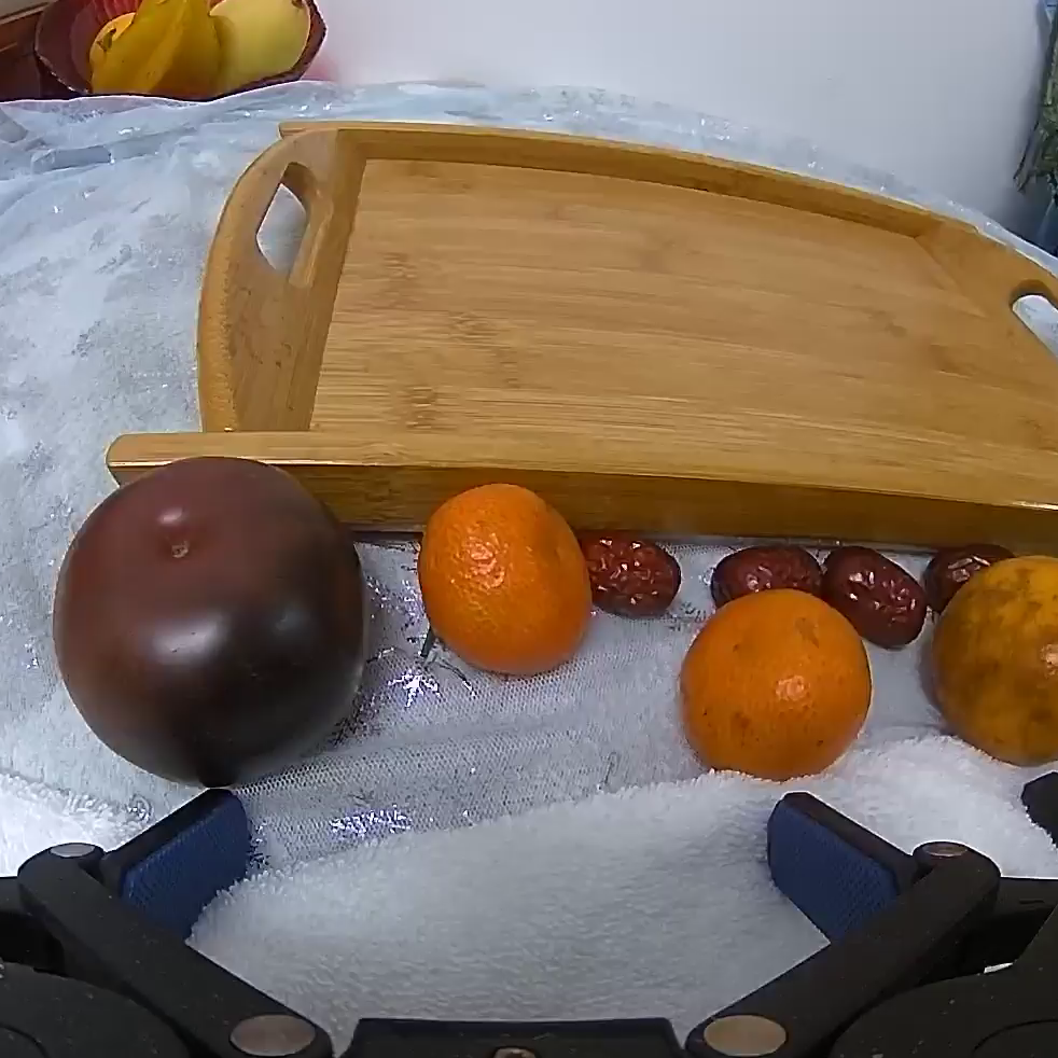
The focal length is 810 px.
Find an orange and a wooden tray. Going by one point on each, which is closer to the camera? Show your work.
Orange: pixel (777, 674), depth ~ 15.0 cm
Wooden tray: pixel (681, 344), depth ~ 24.7 cm
Compare the depths: 15.0 < 24.7
Closer to the camera: orange
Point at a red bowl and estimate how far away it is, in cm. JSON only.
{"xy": [71, 24], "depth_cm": 39.5}
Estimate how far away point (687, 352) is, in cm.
24.4
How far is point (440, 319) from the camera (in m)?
0.239
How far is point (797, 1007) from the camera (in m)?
0.064
